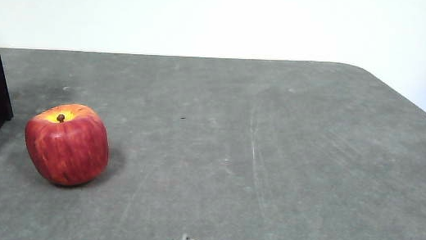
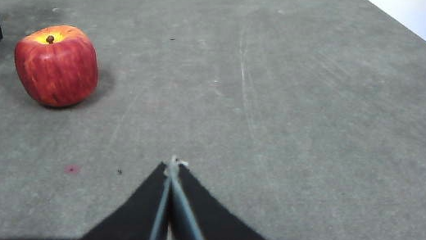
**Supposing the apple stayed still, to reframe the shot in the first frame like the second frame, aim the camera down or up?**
down

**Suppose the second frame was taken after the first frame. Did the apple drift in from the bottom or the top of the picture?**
the bottom

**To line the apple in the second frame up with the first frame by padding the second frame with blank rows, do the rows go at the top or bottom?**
top

